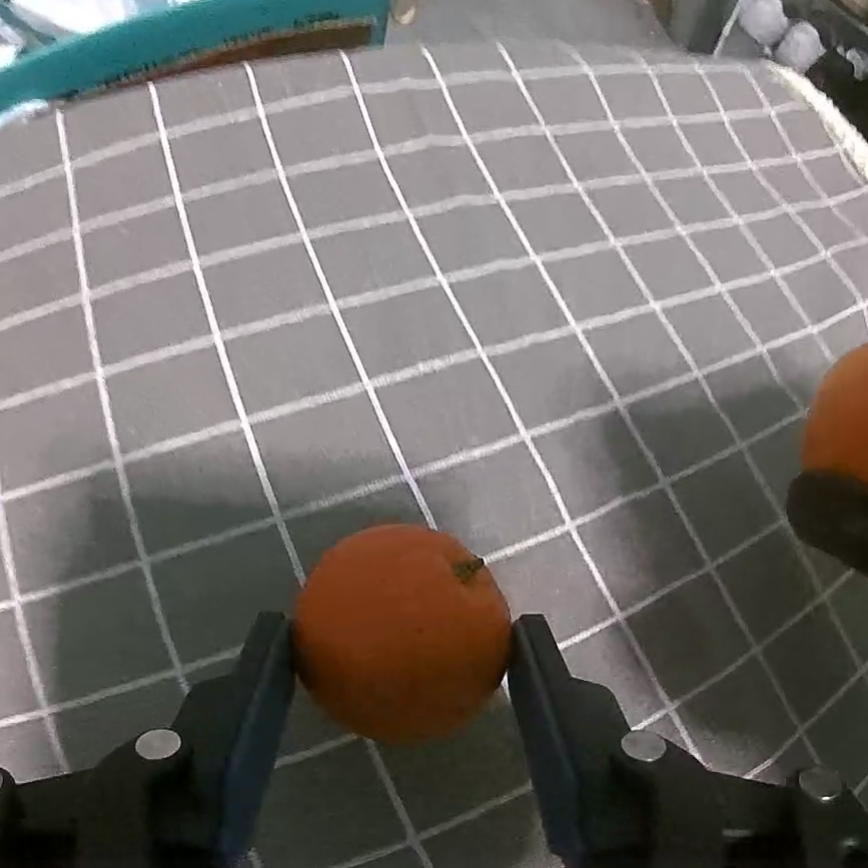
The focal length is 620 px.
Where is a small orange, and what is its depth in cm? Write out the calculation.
Position in the image: (402, 623)
Endpoints: (294, 633), (510, 633)
Apparent size = 510 − 294 = 216 px
Physical size ≈ 3.9 cm
Distance = focal length × physical size / apparent size = 620 × 3.9 / 216 = 11.2 cm
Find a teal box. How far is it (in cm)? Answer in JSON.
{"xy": [336, 3], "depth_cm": 35.2}
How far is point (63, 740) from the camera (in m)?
0.136
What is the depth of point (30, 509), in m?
0.159
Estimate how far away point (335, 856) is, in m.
0.135
